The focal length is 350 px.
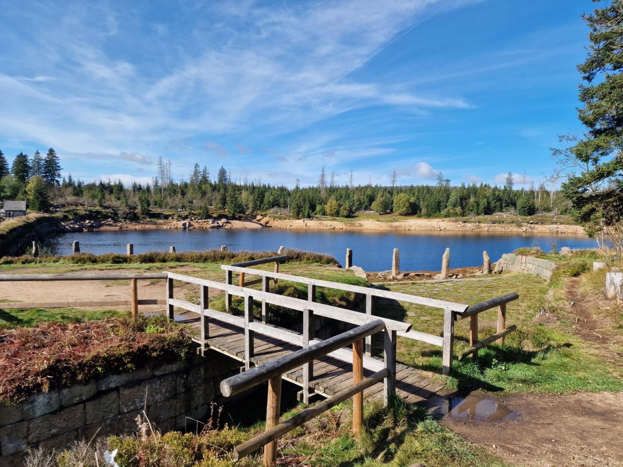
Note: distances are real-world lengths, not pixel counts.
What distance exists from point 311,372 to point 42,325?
5994 millimetres

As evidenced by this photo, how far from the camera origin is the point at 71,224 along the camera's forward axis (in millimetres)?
69625

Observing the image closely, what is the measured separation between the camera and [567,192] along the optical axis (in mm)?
15766

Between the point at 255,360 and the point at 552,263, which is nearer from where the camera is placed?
the point at 255,360

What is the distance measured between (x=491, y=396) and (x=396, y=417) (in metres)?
1.68

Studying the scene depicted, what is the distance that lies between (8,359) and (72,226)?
75.8 metres

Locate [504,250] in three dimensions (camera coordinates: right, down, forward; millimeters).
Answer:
(27041, 2419, 48656)

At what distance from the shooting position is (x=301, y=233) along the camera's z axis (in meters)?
78.6

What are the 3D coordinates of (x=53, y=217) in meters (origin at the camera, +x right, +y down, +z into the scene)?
(-49.84, -3.16, 67.25)

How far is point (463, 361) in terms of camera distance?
19.7 ft

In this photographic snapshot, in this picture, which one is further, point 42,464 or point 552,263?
point 552,263

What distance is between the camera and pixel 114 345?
643 cm

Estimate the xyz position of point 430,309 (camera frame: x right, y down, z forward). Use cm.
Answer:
(412, 263, 1199)

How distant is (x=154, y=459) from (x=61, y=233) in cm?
7326

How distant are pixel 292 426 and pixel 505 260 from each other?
23.8 meters

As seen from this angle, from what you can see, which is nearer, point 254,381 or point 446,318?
point 254,381

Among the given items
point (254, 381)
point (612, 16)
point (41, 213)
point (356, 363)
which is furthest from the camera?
point (41, 213)

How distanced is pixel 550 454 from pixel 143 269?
15.9 metres

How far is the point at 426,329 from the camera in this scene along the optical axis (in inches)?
383

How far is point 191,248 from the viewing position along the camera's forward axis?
139 feet

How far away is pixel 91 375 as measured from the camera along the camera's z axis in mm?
5938

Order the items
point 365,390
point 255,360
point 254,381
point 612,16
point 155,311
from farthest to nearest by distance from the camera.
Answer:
1. point 612,16
2. point 155,311
3. point 255,360
4. point 365,390
5. point 254,381

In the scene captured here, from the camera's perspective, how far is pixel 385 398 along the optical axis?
4.55 meters
